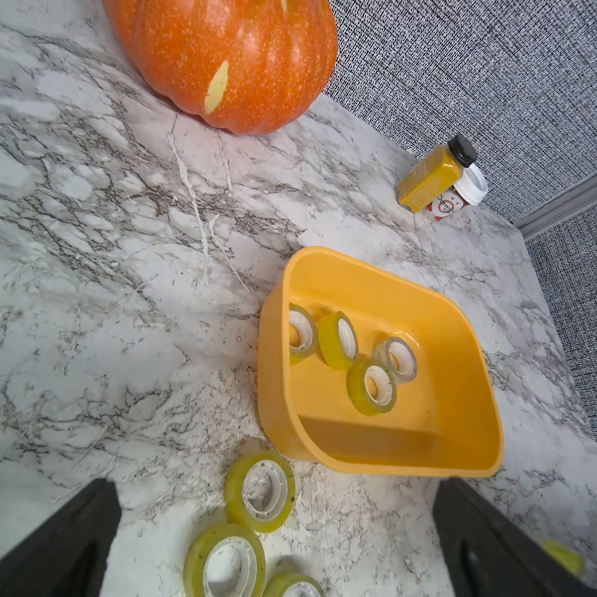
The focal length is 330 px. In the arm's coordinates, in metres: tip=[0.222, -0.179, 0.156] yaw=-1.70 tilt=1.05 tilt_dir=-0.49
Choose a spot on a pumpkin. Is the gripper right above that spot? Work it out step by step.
Pumpkin: at (238, 58)
Spot straight below the gripper: (148, 490)
Offset right in the picture ≈ 0.002 m
Offset up in the picture ≈ 0.289 m
Picture right, in the arm's axes = (cos(yaw), sin(yaw)) = (cos(-1.70), sin(-1.70)) = (-0.129, -0.992)
Picture up, in the arm's axes = (-sin(yaw), cos(yaw)) = (0.992, -0.129)
Move = offset right × picture right + offset up × picture up = 0.002 × (-0.129, -0.992) + 0.289 × (0.992, -0.129) = (0.286, -0.039) m
Goal = tip + move = (0.222, -0.179) + (0.286, -0.039) = (0.508, -0.218) m
Distance to move = √(0.286² + (-0.039)²) = 0.289 m
Lined up (within 0.02 m)? 0.289 ≥ 0.02, so no
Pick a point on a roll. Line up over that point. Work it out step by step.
Roll: at (261, 486)
Spot straight below the gripper: (148, 490)
Offset right in the picture ≈ 0.077 m
Offset up in the picture ≈ 0.003 m
Picture right, in the arm's axes = (cos(yaw), sin(yaw)) = (cos(-1.70), sin(-1.70)) = (-0.129, -0.992)
Picture up, in the arm's axes = (-sin(yaw), cos(yaw)) = (0.992, -0.129)
Move = offset right × picture right + offset up × picture up = 0.077 × (-0.129, -0.992) + 0.003 × (0.992, -0.129) = (-0.007, -0.077) m
Goal = tip + move = (0.222, -0.179) + (-0.007, -0.077) = (0.215, -0.256) m
Distance to move = √((-0.007)² + (-0.077)²) = 0.077 m
Lined up before moving (within 0.02 m)? 0.077 ≥ 0.02, so no
